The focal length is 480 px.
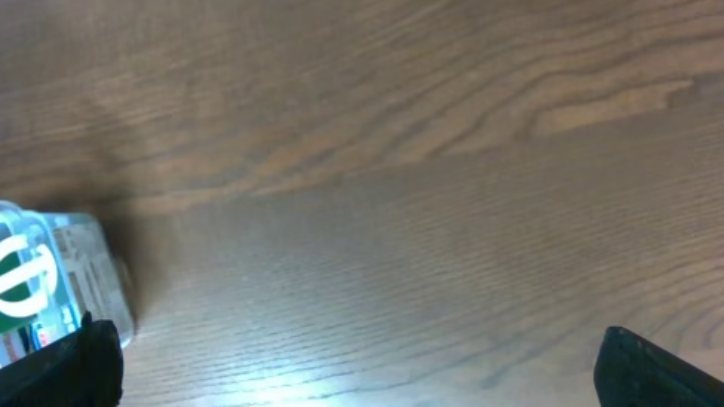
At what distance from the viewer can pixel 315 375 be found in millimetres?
379

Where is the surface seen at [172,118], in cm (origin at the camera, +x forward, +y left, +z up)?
(38.4, 15.3, 6.9)

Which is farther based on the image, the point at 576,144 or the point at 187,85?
the point at 187,85

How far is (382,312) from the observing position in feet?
1.225

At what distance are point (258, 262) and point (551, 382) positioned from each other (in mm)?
240

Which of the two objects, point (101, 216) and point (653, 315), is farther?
point (101, 216)

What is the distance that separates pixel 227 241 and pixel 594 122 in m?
0.295

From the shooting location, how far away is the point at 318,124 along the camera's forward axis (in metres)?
0.374

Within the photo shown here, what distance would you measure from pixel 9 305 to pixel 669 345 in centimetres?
46.9

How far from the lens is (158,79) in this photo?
38.4 cm

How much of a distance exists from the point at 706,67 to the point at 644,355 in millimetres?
360

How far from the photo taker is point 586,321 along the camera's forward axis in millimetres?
361

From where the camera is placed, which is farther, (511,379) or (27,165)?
(27,165)

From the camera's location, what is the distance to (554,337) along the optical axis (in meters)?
0.364

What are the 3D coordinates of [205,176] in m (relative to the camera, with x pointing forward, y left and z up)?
(0.382, 0.125, 0.022)

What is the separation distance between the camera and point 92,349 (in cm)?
8.6

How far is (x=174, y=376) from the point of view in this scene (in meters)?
0.388

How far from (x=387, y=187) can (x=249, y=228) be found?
113 millimetres

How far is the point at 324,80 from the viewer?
37.3 centimetres

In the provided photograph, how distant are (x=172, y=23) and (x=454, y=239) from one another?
28.3 centimetres

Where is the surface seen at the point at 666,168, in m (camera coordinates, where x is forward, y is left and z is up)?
(0.354, -0.225, 0.026)
